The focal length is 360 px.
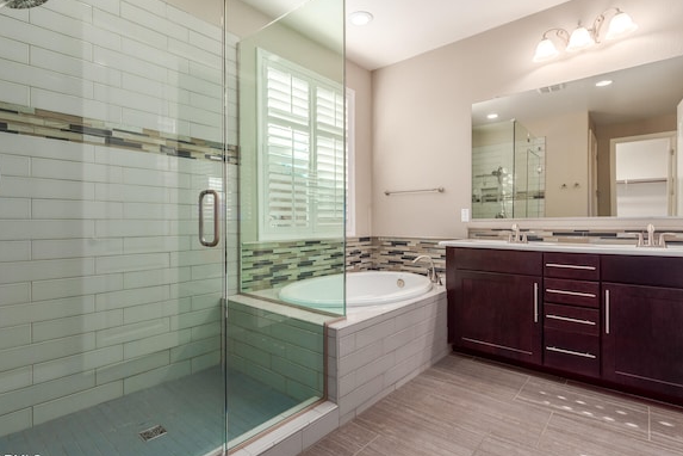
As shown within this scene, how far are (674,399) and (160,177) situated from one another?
305cm

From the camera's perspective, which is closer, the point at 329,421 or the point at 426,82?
the point at 329,421

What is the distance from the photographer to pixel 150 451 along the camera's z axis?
148 cm

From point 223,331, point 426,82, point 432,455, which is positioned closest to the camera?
point 432,455

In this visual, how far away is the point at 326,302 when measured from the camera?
2063mm

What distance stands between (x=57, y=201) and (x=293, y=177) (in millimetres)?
1194

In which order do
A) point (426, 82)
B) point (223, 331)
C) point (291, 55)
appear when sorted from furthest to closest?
point (426, 82), point (291, 55), point (223, 331)

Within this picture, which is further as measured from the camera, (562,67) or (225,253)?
(562,67)

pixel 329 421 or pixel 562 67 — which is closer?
pixel 329 421

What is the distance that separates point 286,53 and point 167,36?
0.71 m

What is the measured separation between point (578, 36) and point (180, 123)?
268 cm

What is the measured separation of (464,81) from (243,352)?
276 cm

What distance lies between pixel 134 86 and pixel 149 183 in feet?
1.69

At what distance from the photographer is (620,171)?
95.7 inches

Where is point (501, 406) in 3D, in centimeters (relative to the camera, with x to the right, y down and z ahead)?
(87, 97, 200)

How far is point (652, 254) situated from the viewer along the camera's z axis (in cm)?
196

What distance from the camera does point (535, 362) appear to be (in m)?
2.34

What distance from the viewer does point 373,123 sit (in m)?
3.76

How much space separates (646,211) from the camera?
2350 millimetres

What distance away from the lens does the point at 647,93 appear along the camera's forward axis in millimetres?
2367

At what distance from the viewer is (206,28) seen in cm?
224

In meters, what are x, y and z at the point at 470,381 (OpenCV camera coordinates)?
(0.81, 0.97, 2.31)

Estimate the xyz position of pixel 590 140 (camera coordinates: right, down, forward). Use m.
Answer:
(1.73, -0.61, 2.54)
